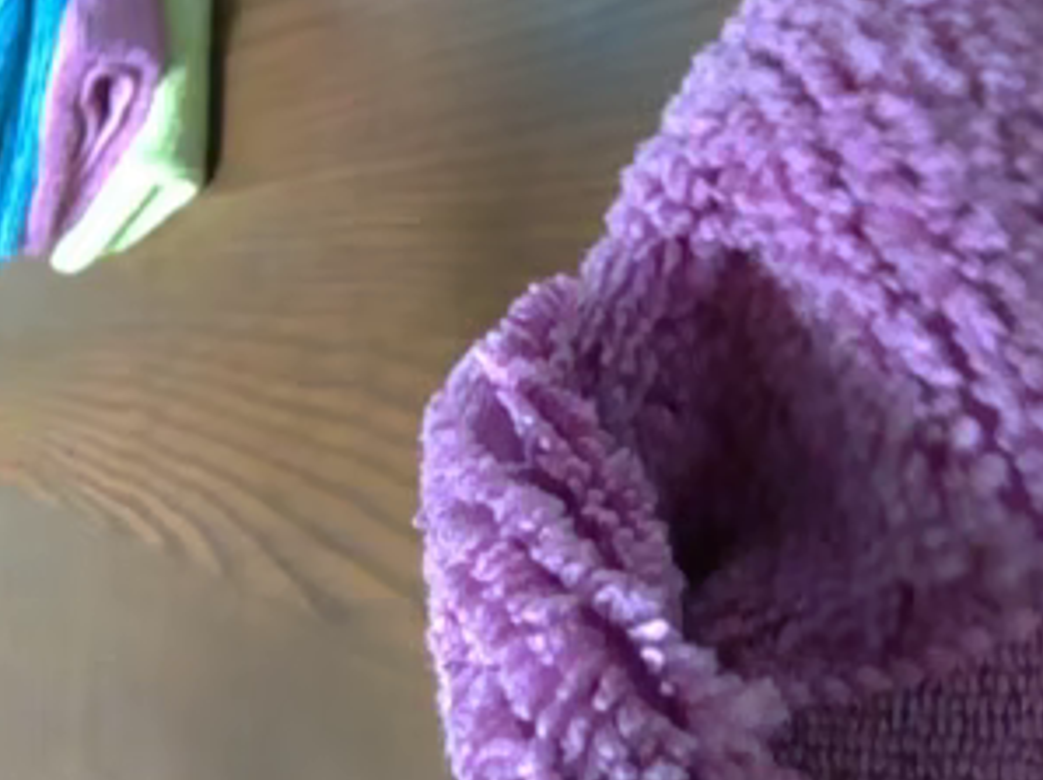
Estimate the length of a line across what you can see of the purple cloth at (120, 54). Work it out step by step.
Actual size ~ 3.7 cm
Edges: (57, 47), (161, 59)
Apparent size = sqrt((161 - 57)**2 + (59 - 47)**2) = 105 px
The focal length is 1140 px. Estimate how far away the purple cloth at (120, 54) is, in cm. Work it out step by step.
Depth = focal length * actual size / apparent size = 1140 * 3.7 / 105 = 40.2 cm
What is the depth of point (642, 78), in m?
0.249
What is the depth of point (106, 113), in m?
0.453
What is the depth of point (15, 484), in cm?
64.5
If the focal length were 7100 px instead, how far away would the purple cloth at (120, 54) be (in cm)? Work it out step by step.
Depth = focal length * actual size / apparent size = 7100 * 3.7 / 105 = 250.2 cm
